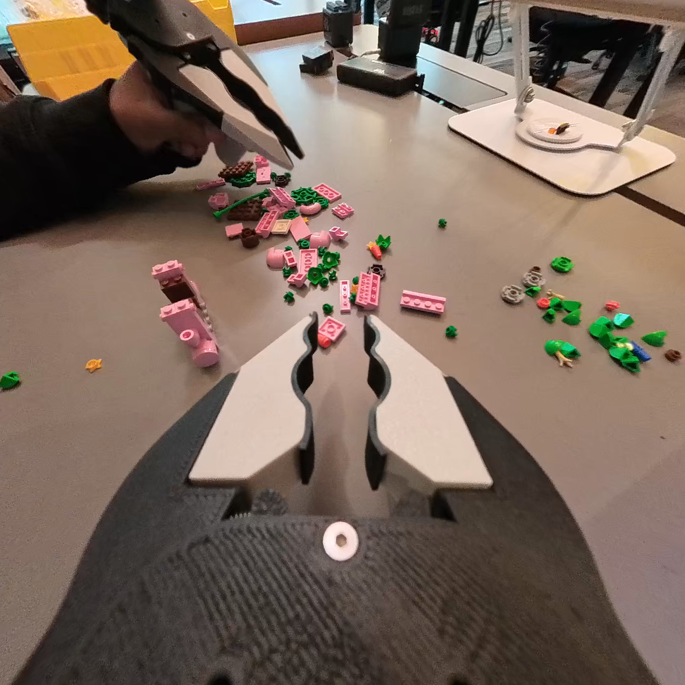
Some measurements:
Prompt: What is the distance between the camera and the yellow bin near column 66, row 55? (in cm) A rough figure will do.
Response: 38 cm.

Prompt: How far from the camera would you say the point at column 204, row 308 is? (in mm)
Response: 220 mm.

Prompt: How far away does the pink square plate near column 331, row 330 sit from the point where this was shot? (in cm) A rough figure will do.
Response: 21 cm.

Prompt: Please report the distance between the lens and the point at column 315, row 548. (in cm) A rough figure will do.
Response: 5 cm.

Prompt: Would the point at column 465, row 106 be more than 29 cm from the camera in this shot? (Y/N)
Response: Y.

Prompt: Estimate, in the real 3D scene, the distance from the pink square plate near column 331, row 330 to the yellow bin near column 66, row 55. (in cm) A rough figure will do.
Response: 55 cm.

